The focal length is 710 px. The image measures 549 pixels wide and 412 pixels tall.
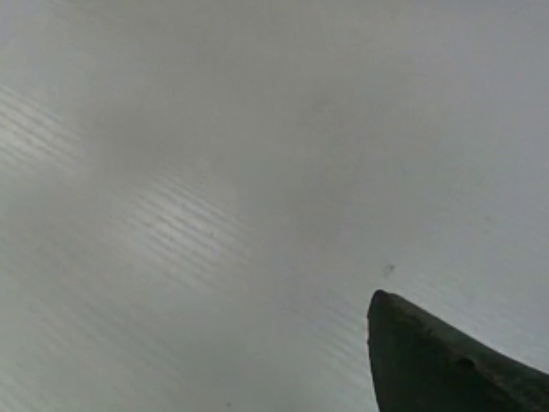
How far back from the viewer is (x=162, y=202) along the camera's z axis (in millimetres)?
326

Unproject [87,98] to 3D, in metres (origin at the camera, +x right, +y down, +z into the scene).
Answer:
(-0.091, -0.053, 0.340)

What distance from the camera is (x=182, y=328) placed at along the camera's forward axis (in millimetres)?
312

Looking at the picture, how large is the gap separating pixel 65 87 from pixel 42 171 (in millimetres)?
44

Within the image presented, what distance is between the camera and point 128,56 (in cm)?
34.4

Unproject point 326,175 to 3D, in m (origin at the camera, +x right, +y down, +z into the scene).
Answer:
(0.023, -0.014, 0.326)

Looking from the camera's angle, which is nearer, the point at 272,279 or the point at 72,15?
the point at 272,279

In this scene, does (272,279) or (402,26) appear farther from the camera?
(402,26)

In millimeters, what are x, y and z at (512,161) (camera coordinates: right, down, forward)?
(102, -19, 325)

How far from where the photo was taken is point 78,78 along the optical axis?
34.2 cm

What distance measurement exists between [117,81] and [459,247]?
175mm

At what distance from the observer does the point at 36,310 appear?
1.036ft

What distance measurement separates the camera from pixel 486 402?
93mm

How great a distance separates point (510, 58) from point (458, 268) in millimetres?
100

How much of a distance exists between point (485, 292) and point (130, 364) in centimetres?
15.5

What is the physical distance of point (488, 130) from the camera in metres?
0.329

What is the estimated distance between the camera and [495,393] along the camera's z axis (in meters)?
0.094

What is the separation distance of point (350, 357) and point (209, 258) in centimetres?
7.4

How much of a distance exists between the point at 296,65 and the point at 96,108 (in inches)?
3.84

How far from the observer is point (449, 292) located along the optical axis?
31.2 cm
